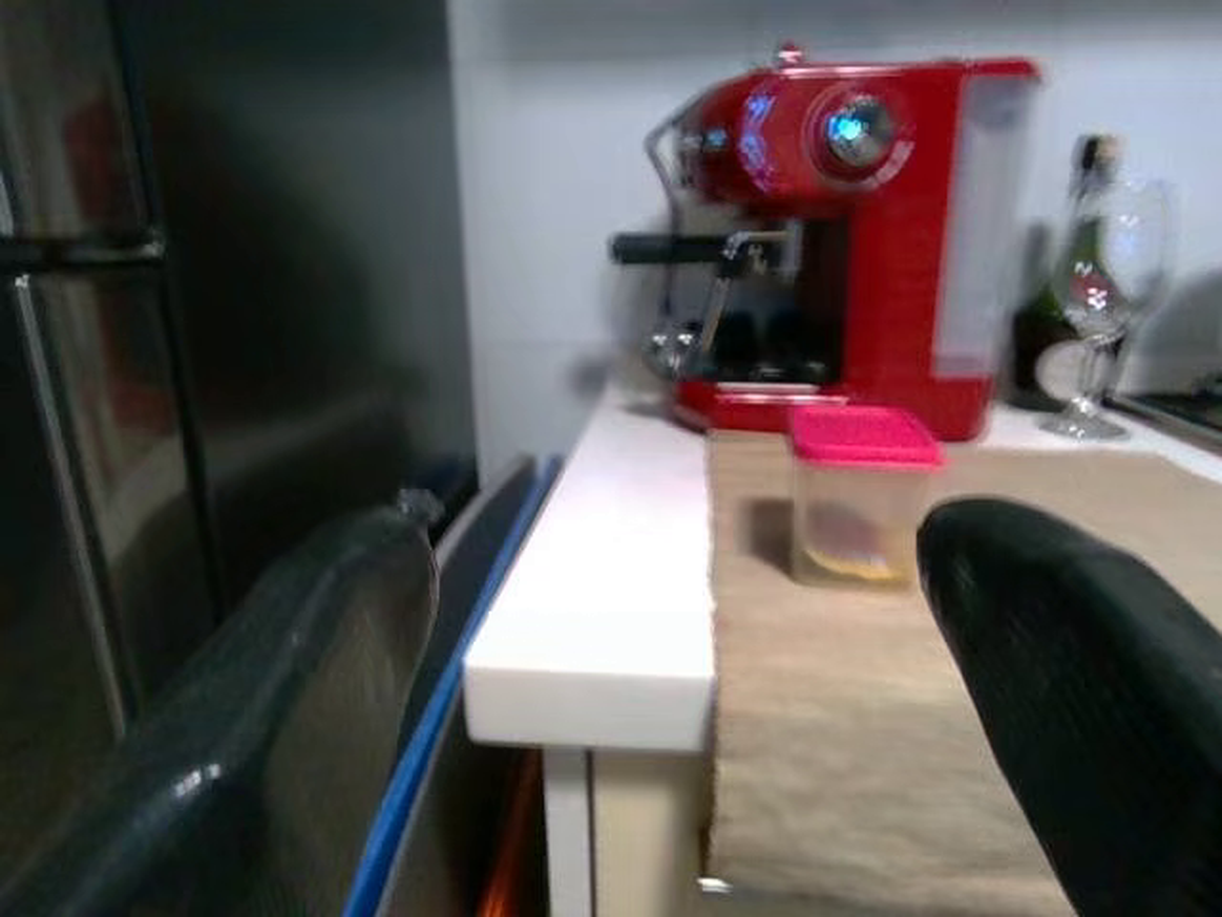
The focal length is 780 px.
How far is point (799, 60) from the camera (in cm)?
59.1
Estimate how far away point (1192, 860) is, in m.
0.059
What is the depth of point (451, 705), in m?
0.397
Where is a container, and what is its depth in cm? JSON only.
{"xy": [860, 505], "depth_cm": 33.3}
